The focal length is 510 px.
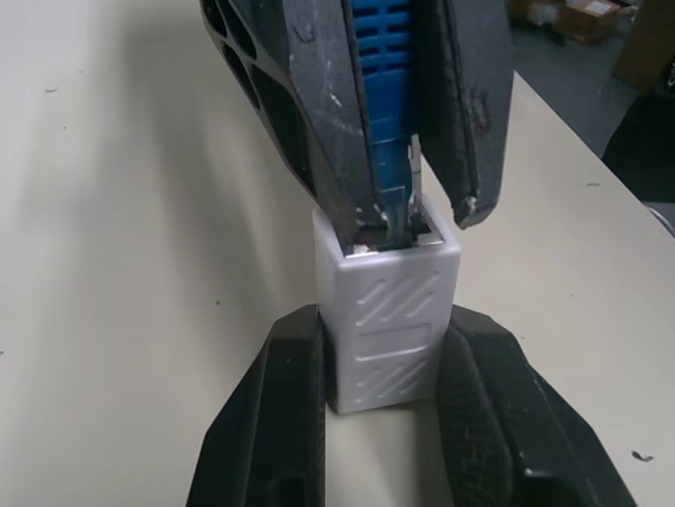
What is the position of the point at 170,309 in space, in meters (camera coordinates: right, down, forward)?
(-0.035, 0.012, 0.108)

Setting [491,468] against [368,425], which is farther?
[368,425]

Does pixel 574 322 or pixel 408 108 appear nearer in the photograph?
pixel 408 108

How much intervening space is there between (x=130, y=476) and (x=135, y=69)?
0.484ft

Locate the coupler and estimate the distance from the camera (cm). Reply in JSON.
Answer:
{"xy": [384, 317], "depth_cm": 8.0}

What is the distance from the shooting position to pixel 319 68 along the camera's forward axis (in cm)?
6.2

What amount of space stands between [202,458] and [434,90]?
56 millimetres

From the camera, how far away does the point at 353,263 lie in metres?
0.07

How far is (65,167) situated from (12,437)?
0.264ft

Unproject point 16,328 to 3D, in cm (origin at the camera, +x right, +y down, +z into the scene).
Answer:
(-6.6, 1.6, 10.4)

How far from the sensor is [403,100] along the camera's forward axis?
7.2cm

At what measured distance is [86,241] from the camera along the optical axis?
0.12 m

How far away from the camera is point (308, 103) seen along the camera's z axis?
2.47 inches

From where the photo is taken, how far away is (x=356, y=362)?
0.08 meters

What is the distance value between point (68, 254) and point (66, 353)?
0.094 ft

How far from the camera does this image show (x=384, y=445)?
0.292 feet

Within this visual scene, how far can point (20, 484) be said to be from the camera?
0.08 metres
